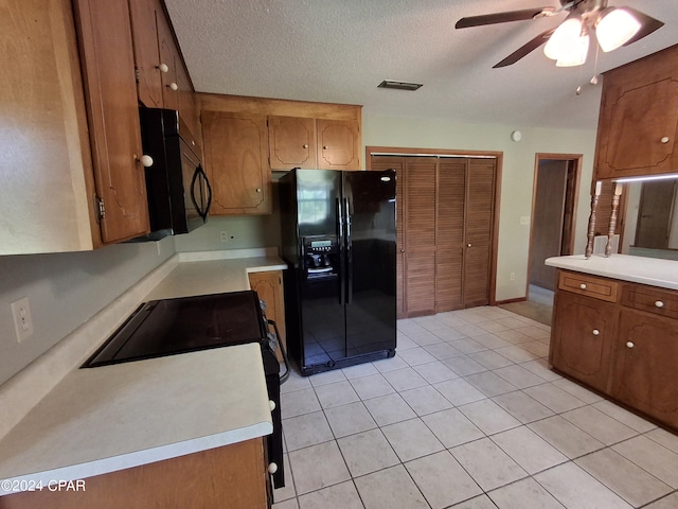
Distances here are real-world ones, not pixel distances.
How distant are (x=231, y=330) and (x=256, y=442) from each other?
0.57m

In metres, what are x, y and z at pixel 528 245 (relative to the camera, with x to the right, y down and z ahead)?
(2.54, -0.12, 4.07)

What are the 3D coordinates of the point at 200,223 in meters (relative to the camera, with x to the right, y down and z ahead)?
(-0.66, -0.15, 1.45)

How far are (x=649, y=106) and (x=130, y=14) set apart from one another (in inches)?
117

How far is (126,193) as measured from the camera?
81 cm

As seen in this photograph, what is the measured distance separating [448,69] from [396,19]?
0.76m

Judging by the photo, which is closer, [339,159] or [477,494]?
[477,494]

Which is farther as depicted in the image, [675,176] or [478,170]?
[478,170]

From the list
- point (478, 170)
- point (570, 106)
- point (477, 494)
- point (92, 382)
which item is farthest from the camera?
point (478, 170)

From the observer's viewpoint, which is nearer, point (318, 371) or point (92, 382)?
point (92, 382)

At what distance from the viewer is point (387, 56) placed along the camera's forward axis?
1.92m

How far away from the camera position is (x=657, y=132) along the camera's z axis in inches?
79.4

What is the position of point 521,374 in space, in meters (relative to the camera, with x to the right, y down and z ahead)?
(1.47, 0.97, 2.45)

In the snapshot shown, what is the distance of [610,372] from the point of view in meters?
2.05

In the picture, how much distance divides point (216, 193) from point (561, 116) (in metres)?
3.68

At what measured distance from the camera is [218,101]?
2.54 metres

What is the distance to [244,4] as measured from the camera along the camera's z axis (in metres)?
1.41

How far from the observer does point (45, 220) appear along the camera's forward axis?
0.57 m

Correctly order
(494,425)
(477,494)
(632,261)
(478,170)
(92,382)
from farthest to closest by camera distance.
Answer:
(478,170) → (632,261) → (494,425) → (477,494) → (92,382)

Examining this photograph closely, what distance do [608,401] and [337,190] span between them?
2.43 meters

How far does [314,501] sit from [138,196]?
4.99 ft

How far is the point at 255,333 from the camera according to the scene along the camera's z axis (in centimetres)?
122

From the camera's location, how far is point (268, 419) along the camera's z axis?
73cm
